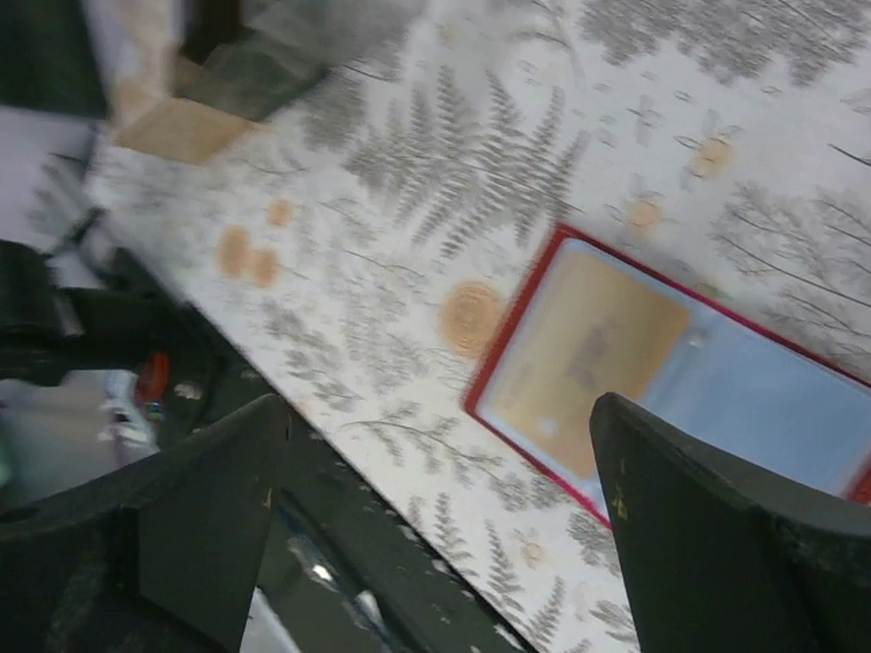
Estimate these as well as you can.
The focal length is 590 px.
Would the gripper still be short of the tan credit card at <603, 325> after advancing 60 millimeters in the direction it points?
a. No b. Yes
b.

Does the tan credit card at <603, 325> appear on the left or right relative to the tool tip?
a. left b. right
b.

